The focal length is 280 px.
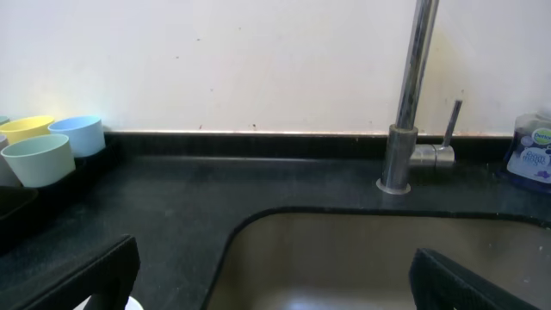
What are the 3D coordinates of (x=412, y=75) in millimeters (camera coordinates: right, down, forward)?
(168, -100, 340)

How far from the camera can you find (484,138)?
46.9 cm

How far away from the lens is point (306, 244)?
13.19 inches

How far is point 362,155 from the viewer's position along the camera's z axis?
1.612 ft

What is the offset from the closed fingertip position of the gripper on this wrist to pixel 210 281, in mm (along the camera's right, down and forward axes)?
(-65, 90, 187)

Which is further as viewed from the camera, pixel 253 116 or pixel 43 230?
pixel 253 116

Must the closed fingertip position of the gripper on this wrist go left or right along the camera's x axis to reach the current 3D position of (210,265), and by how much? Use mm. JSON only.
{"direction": "left", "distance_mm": 69}

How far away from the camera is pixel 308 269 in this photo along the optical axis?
302 millimetres

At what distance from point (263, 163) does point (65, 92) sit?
383 millimetres

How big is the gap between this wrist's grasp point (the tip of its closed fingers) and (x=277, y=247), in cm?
24.5

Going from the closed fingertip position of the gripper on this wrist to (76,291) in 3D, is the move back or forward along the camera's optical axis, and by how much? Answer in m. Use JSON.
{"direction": "back", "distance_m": 0.029}

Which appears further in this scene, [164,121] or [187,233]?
[164,121]

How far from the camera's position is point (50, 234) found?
35.2cm

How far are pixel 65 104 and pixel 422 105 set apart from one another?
0.638 m

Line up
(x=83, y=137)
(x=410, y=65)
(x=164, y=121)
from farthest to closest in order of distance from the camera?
(x=164, y=121)
(x=83, y=137)
(x=410, y=65)

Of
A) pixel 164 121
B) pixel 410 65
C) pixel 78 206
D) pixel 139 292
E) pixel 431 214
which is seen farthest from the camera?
pixel 164 121

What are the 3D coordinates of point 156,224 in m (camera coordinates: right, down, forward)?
(-0.153, 0.087, 0.366)

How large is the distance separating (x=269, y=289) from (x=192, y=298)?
0.074 m

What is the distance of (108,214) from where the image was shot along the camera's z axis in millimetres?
387

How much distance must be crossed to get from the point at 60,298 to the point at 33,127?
53.3 centimetres

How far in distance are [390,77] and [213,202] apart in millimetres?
334

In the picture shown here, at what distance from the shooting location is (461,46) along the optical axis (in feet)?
1.383

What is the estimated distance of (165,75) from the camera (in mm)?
477

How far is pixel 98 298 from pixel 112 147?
1.614 feet

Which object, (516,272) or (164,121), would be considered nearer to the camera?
(516,272)

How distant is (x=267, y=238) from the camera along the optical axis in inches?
13.56

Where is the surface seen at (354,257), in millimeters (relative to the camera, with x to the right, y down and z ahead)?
(89, 112, 314)
